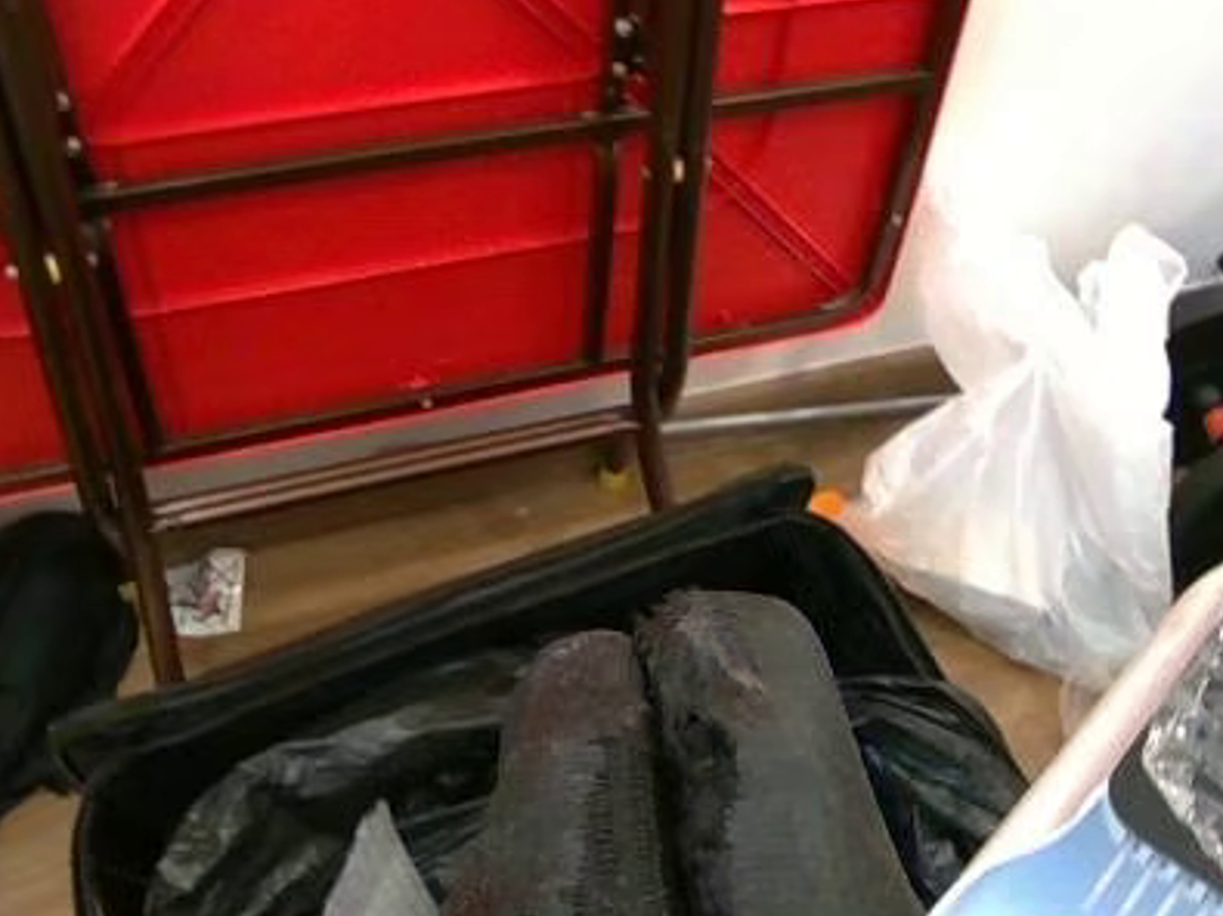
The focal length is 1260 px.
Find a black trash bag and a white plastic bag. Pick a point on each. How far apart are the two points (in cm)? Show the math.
Black trash bag: pixel (23, 611), depth: about 92.6 cm
White plastic bag: pixel (1014, 505), depth: about 99.4 cm
Difference in the image plane: about 75.9 cm
Depth difference = 99.4 - 92.6 = 6.8 cm
Straight-line distance = sqrt(difference in the image plane^2 + depth difference^2) = sqrt(75.9^2 + 6.8^2) = 76.2 cm
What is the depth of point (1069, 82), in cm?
102.9
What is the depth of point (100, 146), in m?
0.719
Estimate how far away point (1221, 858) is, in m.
0.329
